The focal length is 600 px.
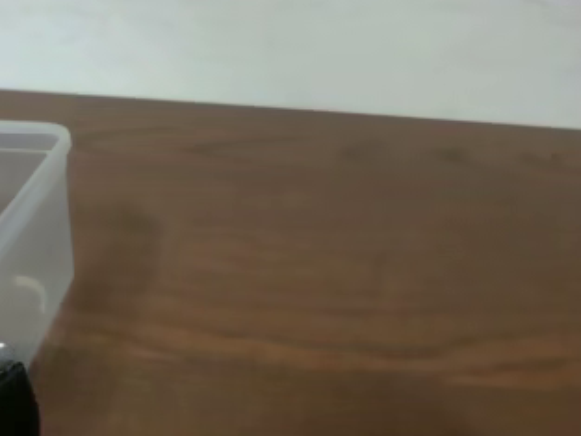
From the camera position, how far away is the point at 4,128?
335mm

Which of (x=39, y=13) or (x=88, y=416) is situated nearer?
(x=88, y=416)

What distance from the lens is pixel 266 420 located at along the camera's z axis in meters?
0.301

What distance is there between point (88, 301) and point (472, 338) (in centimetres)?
22.9

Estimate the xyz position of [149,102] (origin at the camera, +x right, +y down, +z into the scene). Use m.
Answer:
(-0.145, -0.119, 0.621)

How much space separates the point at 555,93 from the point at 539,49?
5.1cm

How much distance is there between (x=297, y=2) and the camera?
551mm

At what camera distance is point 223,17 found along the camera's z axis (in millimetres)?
564

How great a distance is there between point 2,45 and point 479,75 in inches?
18.70

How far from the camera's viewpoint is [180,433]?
0.293 meters

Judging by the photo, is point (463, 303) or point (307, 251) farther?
point (307, 251)

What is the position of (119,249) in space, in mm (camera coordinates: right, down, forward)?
(-115, 21, 412)

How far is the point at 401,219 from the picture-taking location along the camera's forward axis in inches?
17.90

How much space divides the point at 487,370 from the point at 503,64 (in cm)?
35.1

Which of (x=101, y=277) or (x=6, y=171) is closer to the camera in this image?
(x=6, y=171)

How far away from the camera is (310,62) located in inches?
22.97

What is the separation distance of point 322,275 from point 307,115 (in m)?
0.255

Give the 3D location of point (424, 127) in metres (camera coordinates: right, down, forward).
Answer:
(0.134, -0.091, 0.596)

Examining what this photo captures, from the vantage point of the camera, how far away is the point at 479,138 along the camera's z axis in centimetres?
58.0

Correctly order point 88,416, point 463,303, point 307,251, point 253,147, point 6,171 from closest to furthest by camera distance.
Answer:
point 88,416 < point 6,171 < point 463,303 < point 307,251 < point 253,147

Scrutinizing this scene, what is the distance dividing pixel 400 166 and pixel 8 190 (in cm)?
31.3

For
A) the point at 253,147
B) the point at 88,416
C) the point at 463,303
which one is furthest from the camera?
the point at 253,147

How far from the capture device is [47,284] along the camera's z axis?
33.8cm
